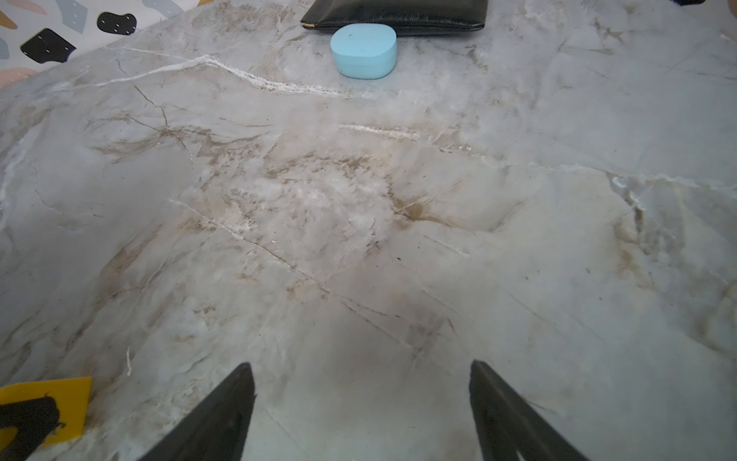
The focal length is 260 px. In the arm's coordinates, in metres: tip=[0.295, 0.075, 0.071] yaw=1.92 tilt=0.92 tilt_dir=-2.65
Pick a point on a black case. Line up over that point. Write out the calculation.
Black case: pixel (413, 16)
Where the gripper would land: (382, 370)
Error right in the picture ≈ 0.036 m
Error up in the picture ≈ 0.259 m
Picture right, in the arm's axes = (cos(yaw), sin(yaw)) = (cos(1.92), sin(1.92)) = (-0.342, 0.940)
Picture up, in the arm's axes = (-sin(yaw), cos(yaw)) = (-0.940, -0.342)
Move = error right · picture right + error up · picture up = 0.036 · (-0.342, 0.940) + 0.259 · (-0.940, -0.342) = (-0.256, -0.055) m
Goal = tip + move = (0.295, 0.075) + (-0.256, -0.055) = (0.039, 0.020) m
Distance to move = √((-0.256)² + (-0.055)²) = 0.262 m
Lined up before moving (within 0.02 m)? 0.262 ≥ 0.02, so no
